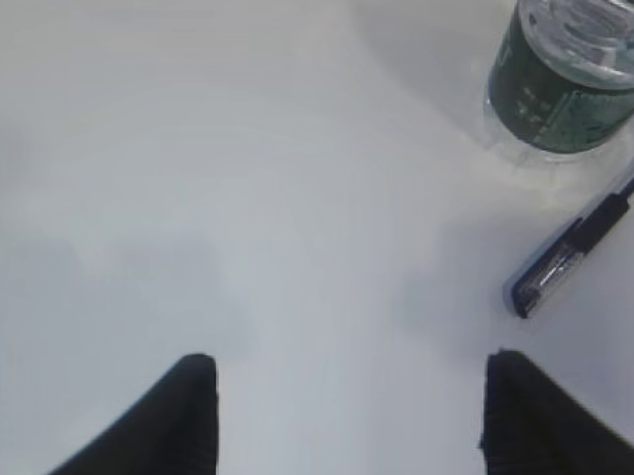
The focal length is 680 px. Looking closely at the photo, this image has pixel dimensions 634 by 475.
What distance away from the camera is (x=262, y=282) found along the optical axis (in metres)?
0.298

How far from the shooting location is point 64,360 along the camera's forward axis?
0.293 meters

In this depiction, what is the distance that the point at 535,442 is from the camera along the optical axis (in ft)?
0.301

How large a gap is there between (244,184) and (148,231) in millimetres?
47

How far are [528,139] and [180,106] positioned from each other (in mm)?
158

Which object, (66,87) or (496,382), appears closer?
(496,382)

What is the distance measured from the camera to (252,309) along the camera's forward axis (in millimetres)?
295

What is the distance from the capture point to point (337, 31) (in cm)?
32.8

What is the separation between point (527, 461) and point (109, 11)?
30.8 centimetres

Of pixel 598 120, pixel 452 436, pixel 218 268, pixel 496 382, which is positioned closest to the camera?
pixel 496 382

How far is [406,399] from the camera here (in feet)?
0.927

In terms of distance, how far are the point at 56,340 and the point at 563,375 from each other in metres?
0.212

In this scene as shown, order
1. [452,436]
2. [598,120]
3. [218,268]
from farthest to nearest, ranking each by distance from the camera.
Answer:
[218,268], [452,436], [598,120]

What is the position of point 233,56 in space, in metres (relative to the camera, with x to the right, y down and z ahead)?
(-0.040, -0.087, 0.328)

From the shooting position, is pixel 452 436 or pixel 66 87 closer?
pixel 452 436

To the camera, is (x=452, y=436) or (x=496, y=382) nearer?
(x=496, y=382)

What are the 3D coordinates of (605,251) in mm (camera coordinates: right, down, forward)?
(125, 6, 294)

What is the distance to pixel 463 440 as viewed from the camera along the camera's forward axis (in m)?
0.277

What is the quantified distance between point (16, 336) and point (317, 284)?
12.9 cm

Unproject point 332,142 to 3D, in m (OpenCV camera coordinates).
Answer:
(0.007, -0.044, 0.314)

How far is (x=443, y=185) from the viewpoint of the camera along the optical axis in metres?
0.306

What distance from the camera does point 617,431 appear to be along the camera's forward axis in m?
0.276

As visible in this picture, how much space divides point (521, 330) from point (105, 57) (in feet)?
0.752
